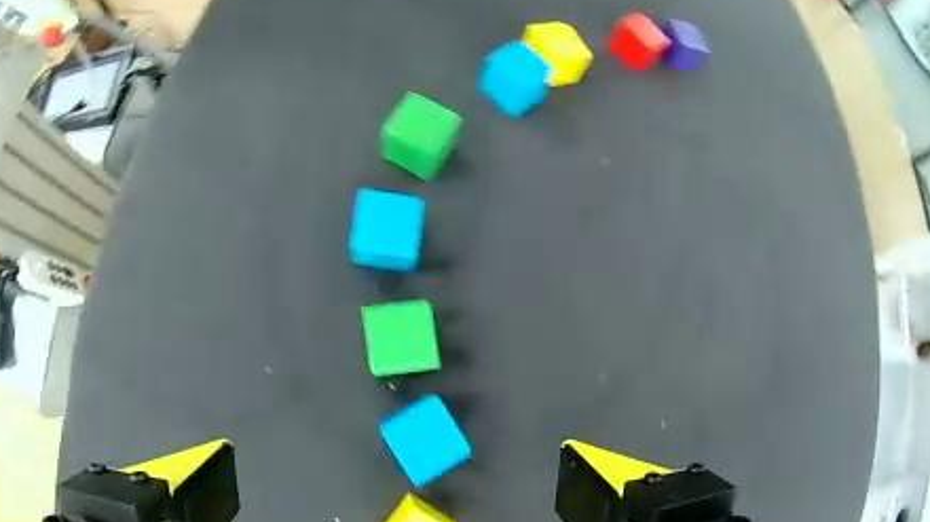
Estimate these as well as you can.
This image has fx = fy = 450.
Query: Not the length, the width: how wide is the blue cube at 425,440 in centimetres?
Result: 3.1 centimetres
